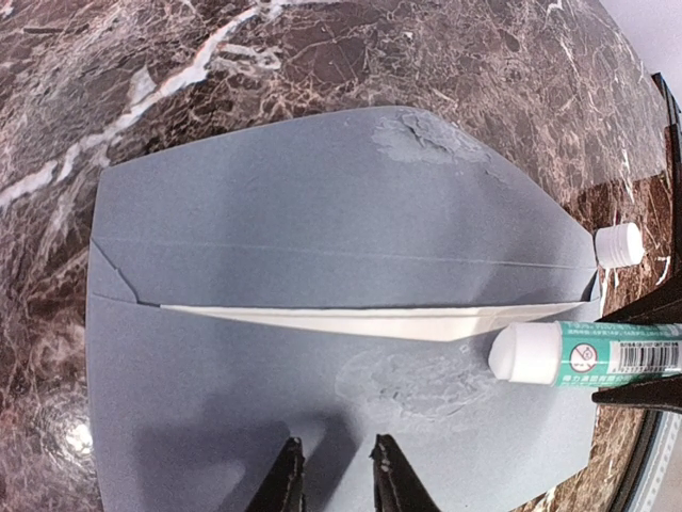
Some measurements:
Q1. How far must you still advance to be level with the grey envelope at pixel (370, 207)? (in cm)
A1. Approximately 4.8 centimeters

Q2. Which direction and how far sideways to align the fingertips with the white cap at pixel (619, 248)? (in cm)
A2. Right by 15.0 centimeters

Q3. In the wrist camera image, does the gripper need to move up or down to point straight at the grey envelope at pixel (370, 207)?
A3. Up

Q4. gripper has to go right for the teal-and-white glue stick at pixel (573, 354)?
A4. Yes

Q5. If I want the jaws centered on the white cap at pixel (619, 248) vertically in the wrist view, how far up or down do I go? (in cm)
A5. Up by 2.9 centimeters

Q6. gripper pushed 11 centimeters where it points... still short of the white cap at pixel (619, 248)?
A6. No

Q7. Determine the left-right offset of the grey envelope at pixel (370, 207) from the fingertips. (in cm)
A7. Right by 0.9 centimeters

